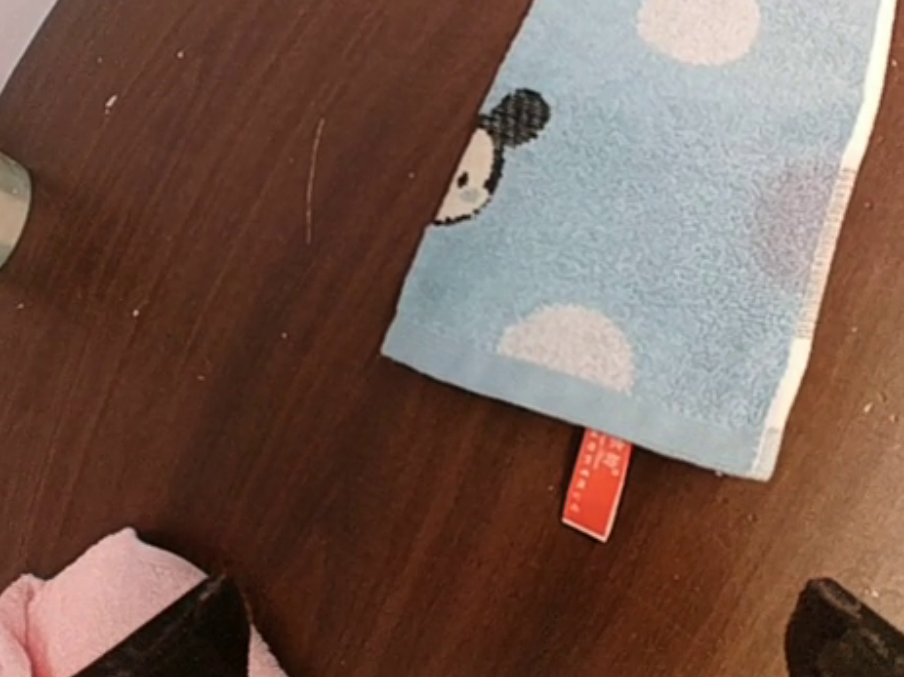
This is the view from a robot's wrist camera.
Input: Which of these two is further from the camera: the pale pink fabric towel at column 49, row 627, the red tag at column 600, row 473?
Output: pale pink fabric towel
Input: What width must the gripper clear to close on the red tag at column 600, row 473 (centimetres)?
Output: 1.5
